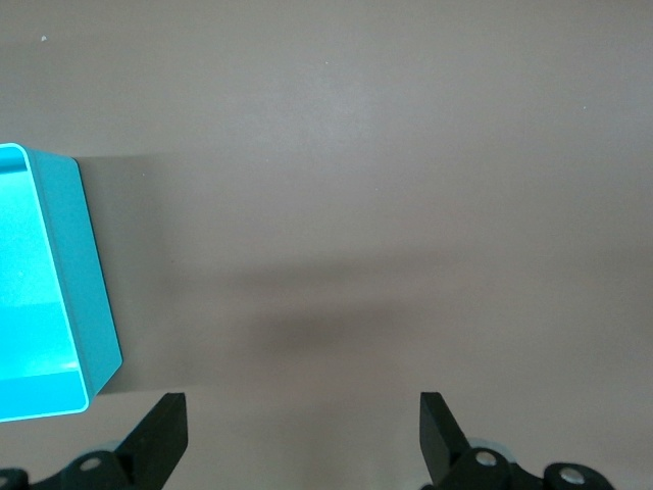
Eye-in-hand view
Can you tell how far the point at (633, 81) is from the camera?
50.7 cm
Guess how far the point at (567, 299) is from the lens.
56.2 cm
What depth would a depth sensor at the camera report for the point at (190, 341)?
57.1 cm
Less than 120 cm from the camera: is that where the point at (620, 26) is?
yes
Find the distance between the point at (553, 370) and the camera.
58.3 cm
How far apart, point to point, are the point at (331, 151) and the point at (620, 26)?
39.6 cm
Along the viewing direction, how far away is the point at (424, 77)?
50.5 cm
